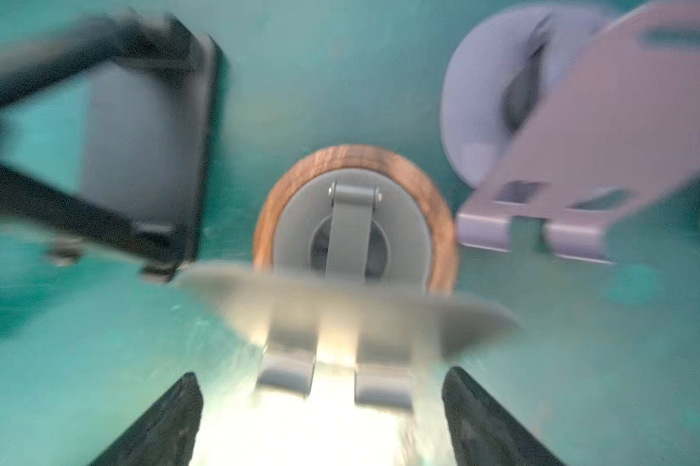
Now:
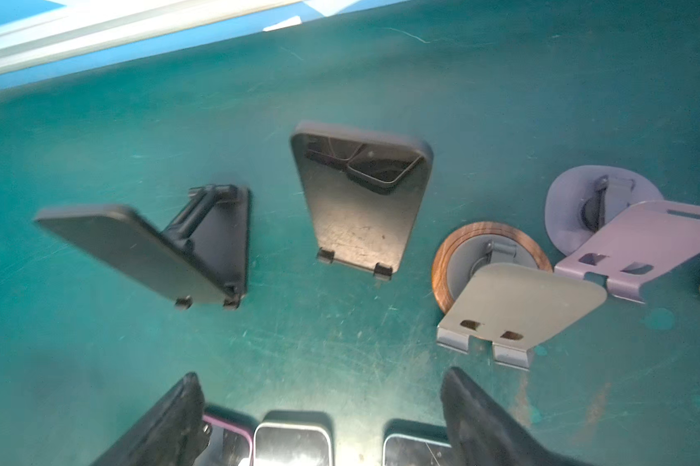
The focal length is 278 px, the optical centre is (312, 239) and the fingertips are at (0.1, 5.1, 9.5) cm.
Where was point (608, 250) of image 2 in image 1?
[546, 171]
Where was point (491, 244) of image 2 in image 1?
[332, 189]
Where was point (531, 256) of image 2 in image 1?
[414, 201]
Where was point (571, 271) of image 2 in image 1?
[486, 219]
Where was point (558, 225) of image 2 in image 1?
[464, 134]
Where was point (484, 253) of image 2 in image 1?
[327, 205]
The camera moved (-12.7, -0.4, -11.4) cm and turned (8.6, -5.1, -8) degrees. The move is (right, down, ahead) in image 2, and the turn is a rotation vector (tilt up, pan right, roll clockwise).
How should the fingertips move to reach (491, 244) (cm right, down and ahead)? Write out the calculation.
Match in image 1: (332, 189)
Lens distortion: small
Without the rotation = (332, 189) rotated by (-8.6, 5.1, 8) degrees = (360, 236)
Shift in x = 360 - 491 = -131 px
Pixels from centre = 360 - 312 = 48 px
Depth = (focal length · move right - pixels from centre · move ahead) / shift = (278 · (-12.7) - 48 · (-11.4)) / (-131) = (-3530.6 - (-547.2)) / (-131) = -2983.4 / (-131) = 22.8 cm
Right of the camera = (x - centre x) · depth / focal length = (491 - 312) · 22.8 / 278 = 14.7 cm
Down from the camera = (y - centre y) · depth / focal length = (244 - 239) · 22.8 / 278 = 0.4 cm
From the fingertips = (right, down, depth) - fingertips = (14.7, 0.4, 22.8) - (0.1, 5.1, 9.5) = (14.6, -4.7, 13.3) cm
Between the fingers? no
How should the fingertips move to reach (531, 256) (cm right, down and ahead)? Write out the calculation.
Match in image 1: (414, 201)
Lens distortion: small
Without the rotation = (414, 201) rotated by (-8.6, 5.1, 8) degrees = (444, 259)
Shift in x = 444 - 531 = -87 px
Pixels from centre = 444 - 312 = 132 px
Depth = (focal length · move right - pixels from centre · move ahead) / shift = (278 · (-12.7) - 132 · (-11.4)) / (-87) = (-3530.6 - (-1504.8)) / (-87) = -2025.8 / (-87) = 23.3 cm
Right of the camera = (x - centre x) · depth / focal length = (531 - 312) · 23.3 / 278 = 18.4 cm
Down from the camera = (y - centre y) · depth / focal length = (256 - 239) · 23.3 / 278 = 1.4 cm
From the fingertips = (right, down, depth) - fingertips = (18.4, 1.4, 23.3) - (0.1, 5.1, 9.5) = (18.3, -3.7, 13.8) cm
Between the fingers? no
